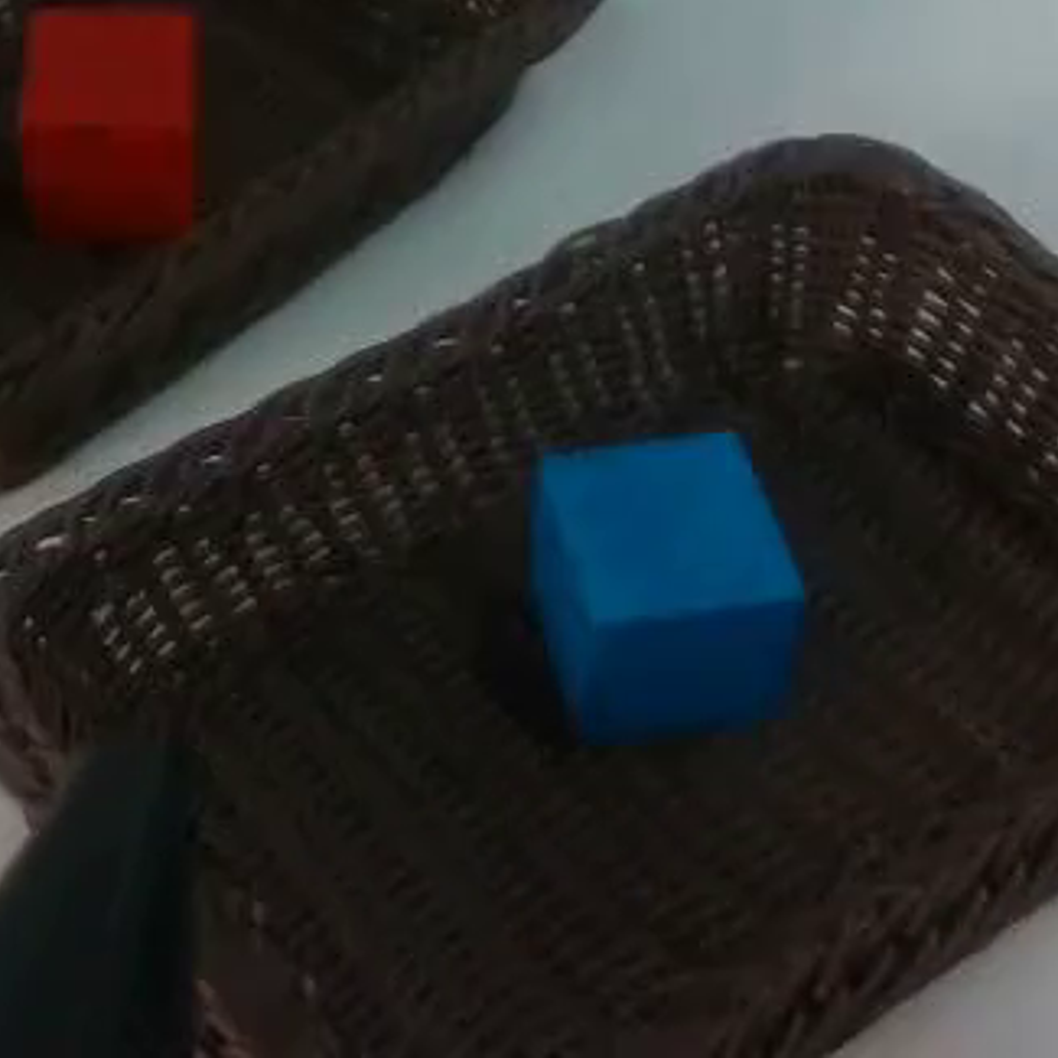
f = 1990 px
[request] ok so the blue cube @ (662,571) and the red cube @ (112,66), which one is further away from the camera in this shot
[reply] red cube
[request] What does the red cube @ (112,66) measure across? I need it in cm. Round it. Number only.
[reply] 5
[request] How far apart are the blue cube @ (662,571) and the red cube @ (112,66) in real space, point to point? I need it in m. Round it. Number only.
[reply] 0.22
